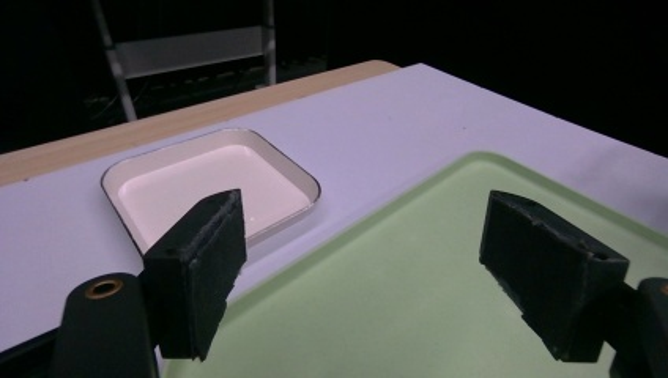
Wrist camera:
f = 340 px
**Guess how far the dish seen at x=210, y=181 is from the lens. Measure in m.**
Roughly 0.329 m.

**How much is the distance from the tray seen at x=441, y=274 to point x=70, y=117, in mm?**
Somewhere around 1490 mm.

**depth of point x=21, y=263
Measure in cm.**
It's 24.2 cm away.

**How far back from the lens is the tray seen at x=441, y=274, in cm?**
Estimated at 26.2 cm.

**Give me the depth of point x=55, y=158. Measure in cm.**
Close to 36.9 cm.

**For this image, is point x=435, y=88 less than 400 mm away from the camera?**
no

